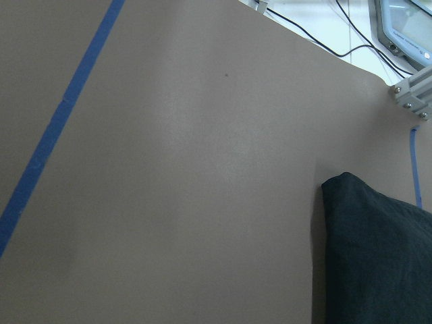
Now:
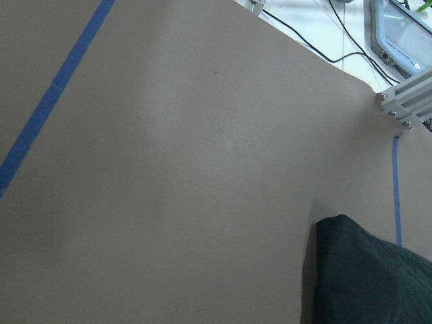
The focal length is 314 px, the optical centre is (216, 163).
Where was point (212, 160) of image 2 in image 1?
[229, 165]
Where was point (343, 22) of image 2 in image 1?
[348, 15]
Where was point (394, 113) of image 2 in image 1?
[409, 106]
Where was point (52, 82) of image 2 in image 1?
[63, 96]
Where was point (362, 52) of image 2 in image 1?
[369, 44]
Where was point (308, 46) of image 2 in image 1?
[314, 41]
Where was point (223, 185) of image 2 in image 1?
[241, 190]
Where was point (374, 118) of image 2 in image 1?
[389, 112]
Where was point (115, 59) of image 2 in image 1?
[125, 68]
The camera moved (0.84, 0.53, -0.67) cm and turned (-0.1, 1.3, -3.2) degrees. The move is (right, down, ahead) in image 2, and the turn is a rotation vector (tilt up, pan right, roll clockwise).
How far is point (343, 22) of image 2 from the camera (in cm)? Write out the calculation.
In image 1: (348, 15)
Lens distortion: small
Corrected for the turn = (348, 15) rotated by (0.1, -1.3, 3.2) degrees = (348, 23)
Parallax in x = 348 - 343 = 5 px, too small to triangulate
Estimated depth ≈ 69.9 cm
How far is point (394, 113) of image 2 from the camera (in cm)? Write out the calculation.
In image 1: (409, 106)
Lens distortion: small
Corrected for the turn = (409, 106) rotated by (0.1, -1.3, 3.2) degrees = (402, 117)
Parallax in x = 402 - 394 = 8 px, too small to triangulate
Estimated depth ≈ 44.5 cm
